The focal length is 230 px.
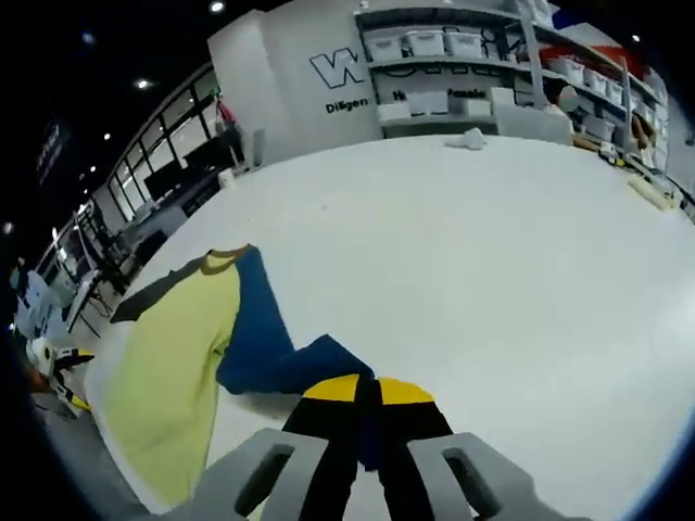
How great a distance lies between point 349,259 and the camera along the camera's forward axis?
1.010 feet

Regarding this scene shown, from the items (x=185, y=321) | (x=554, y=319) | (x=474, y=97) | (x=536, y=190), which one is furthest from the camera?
(x=474, y=97)

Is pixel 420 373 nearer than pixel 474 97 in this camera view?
Yes

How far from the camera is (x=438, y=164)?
51.3cm

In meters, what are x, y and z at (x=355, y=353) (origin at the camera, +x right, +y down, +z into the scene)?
(-0.004, 0.077, 0.206)

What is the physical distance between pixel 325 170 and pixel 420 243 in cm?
47.7

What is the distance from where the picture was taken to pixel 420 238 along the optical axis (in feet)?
1.01

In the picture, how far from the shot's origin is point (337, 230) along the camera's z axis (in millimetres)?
371

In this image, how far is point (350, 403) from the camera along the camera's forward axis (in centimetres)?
7.9

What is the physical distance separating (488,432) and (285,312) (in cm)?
24.5

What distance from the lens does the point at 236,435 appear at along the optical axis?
15.3cm

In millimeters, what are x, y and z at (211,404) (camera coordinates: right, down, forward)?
(-158, 141, 175)

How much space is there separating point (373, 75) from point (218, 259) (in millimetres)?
2445

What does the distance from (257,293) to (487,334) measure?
273 mm

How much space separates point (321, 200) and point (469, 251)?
0.33m

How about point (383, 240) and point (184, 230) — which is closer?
point (383, 240)

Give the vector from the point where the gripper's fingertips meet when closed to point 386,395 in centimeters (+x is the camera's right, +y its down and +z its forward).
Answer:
(0.0, -0.2, -4.0)

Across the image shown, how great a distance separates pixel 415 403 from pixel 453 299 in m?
0.17

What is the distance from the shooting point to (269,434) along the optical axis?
53mm

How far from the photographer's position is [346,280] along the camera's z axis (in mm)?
280

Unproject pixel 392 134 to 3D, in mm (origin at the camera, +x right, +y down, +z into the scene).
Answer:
(338, -1437, 2083)

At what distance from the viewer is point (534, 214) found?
0.29 m

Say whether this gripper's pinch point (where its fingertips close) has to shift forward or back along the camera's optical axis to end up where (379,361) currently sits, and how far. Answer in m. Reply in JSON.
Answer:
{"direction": "forward", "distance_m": 0.065}

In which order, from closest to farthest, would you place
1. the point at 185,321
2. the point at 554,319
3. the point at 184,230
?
the point at 554,319 → the point at 185,321 → the point at 184,230

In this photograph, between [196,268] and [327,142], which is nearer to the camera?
[196,268]

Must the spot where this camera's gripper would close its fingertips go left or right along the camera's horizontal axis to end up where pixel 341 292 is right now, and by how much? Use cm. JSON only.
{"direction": "left", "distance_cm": 3.3}

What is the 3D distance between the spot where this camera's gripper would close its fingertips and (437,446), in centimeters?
8.0
